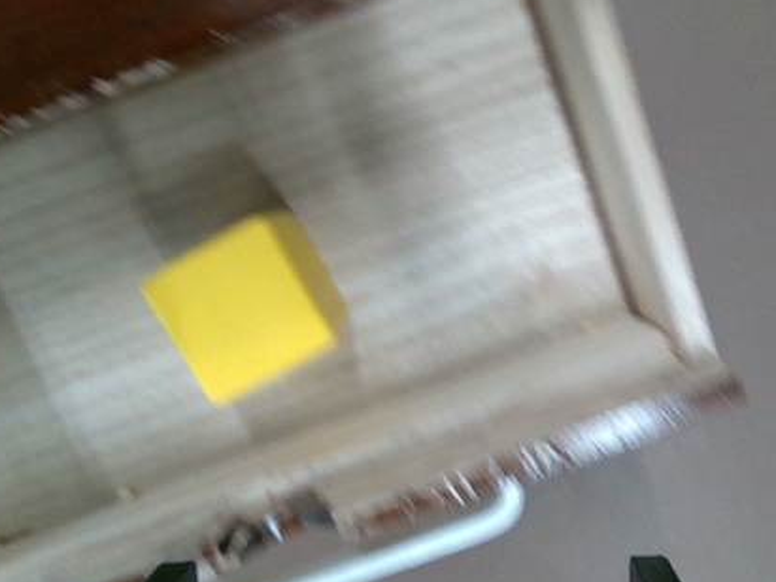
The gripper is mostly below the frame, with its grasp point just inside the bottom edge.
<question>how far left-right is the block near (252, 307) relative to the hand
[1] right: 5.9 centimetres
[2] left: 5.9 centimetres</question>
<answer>[2] left: 5.9 centimetres</answer>
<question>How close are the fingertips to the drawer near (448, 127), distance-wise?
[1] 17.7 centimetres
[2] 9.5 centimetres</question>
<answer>[1] 17.7 centimetres</answer>
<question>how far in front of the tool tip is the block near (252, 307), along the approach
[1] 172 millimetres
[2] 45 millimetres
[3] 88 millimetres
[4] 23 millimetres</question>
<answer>[3] 88 millimetres</answer>
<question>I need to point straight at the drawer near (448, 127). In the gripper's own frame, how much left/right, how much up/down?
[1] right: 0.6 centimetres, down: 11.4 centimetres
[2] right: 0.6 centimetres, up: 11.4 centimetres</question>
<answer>[2] right: 0.6 centimetres, up: 11.4 centimetres</answer>
